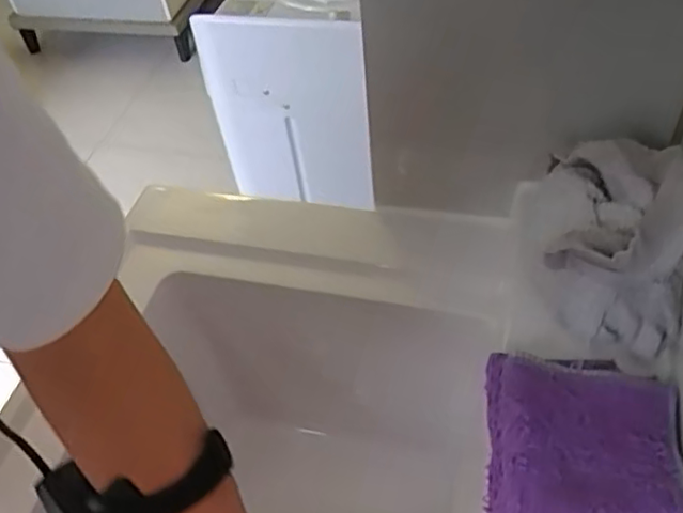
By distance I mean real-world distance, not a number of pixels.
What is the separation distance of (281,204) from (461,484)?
320mm

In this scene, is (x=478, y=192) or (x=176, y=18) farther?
(x=176, y=18)

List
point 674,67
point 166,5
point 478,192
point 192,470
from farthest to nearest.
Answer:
point 166,5, point 478,192, point 674,67, point 192,470

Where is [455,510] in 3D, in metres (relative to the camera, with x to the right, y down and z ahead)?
(0.112, 0.249, 0.656)

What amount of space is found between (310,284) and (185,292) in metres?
0.116

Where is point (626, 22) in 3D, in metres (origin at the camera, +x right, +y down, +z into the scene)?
(0.189, -0.155, 0.437)

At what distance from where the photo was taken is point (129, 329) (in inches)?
13.60

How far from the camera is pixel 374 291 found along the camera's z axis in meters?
0.525

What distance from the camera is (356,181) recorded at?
94.4 cm

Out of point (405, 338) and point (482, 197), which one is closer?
point (405, 338)

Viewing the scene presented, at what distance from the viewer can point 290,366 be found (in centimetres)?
61.2

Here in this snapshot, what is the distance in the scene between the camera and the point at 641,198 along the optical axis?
38.3 cm

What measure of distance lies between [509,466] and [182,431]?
16.9 cm

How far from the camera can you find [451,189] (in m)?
0.698

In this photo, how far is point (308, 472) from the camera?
2.300ft

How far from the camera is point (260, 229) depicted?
0.580 metres

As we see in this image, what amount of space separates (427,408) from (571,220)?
10.64 inches

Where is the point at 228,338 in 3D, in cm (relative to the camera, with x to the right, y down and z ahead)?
(-10.4, 7.5, 61.0)

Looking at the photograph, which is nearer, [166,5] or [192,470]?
[192,470]

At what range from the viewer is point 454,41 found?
19.70 inches

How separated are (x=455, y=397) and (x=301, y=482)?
0.718 feet

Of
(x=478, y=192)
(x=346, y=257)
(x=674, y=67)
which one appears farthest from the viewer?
(x=478, y=192)

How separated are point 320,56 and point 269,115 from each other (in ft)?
0.447
